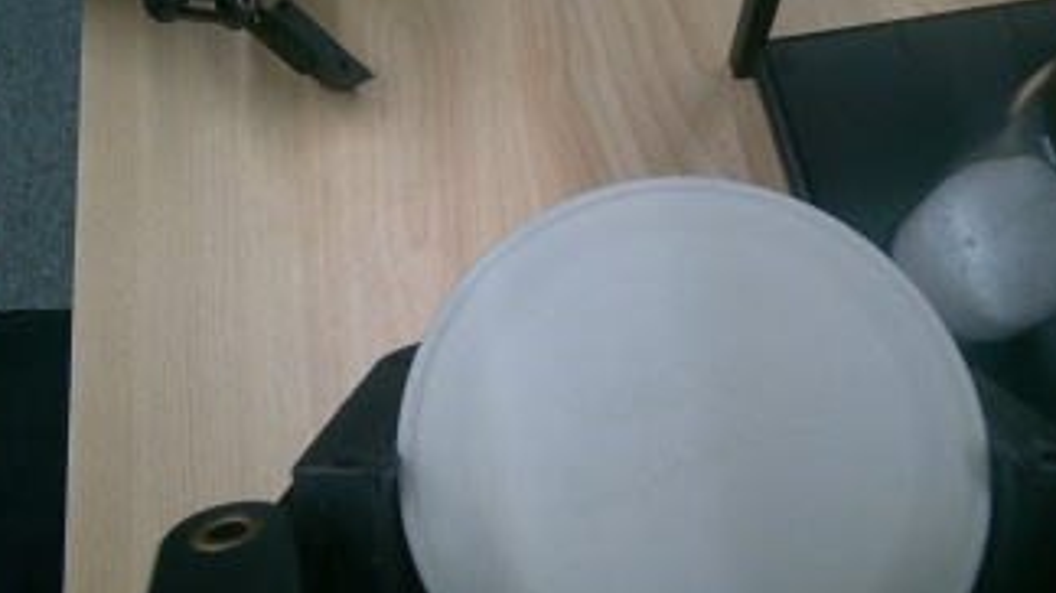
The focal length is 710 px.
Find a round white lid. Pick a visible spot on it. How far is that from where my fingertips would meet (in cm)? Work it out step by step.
Where the fingertips would meet: at (648, 377), depth: about 11.2 cm
Round white lid: at (692, 451), depth: about 7.4 cm
Forward = object depth - fingertip depth = 7.4 - 11.2 = -3.8 cm
Right of the fingertips: about 0.2 cm
Down from the fingertips: about 0.6 cm
Distance = sqrt(forward^2 + right^2 + down^2) = sqrt((-3.8)^2 + 0.2^2 + 0.6^2) = 3.9 cm
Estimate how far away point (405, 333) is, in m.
0.278
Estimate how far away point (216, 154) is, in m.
0.303
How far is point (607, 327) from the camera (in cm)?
7.9
